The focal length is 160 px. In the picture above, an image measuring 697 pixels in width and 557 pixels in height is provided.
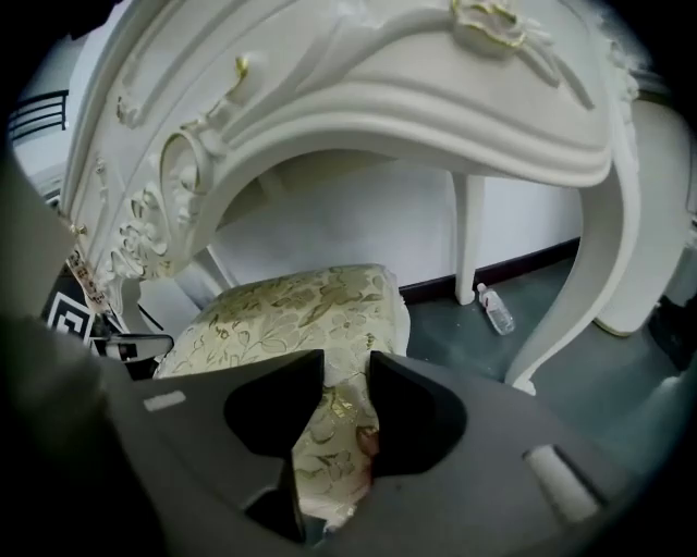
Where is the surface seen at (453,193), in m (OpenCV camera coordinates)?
(0.308, -0.239, 0.401)

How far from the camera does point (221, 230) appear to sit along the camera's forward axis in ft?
1.682

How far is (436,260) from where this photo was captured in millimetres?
542

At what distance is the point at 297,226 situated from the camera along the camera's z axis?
0.507 m

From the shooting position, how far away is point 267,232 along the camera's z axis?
0.522 m

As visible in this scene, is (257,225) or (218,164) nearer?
(218,164)

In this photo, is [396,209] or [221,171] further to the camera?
[396,209]

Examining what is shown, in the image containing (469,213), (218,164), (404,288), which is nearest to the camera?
(218,164)

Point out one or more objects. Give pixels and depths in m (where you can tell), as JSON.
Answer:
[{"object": "plastic bottle", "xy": [496, 310], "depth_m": 0.456}, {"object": "white carved dressing table", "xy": [436, 88]}]

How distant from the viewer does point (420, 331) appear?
1.780 ft

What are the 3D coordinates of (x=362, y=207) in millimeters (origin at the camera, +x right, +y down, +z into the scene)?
(43, -199, 458)

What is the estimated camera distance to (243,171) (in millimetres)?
67

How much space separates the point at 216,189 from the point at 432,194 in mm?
503

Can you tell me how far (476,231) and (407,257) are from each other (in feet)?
0.757

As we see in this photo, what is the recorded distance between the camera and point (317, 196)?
0.447 meters

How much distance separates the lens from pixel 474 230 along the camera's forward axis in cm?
37.3

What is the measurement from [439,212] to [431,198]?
5.2 centimetres

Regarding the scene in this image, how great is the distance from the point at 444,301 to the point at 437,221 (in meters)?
0.326
